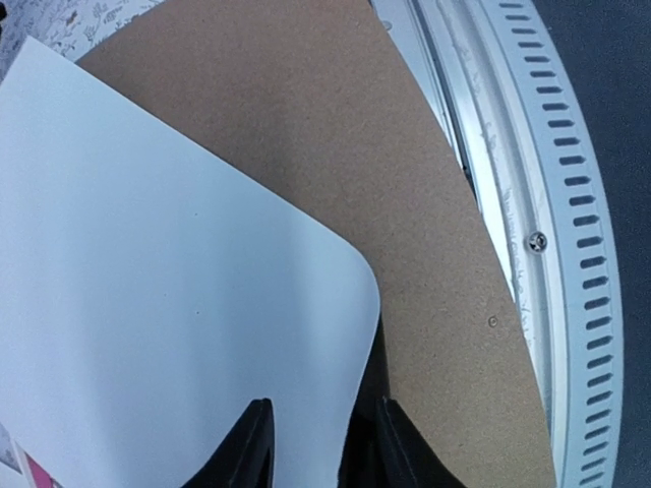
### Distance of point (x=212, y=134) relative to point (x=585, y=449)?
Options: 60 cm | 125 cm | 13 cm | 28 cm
28 cm

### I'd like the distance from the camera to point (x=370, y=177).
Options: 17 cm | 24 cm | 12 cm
17 cm

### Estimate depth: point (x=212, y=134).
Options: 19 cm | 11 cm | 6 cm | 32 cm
19 cm

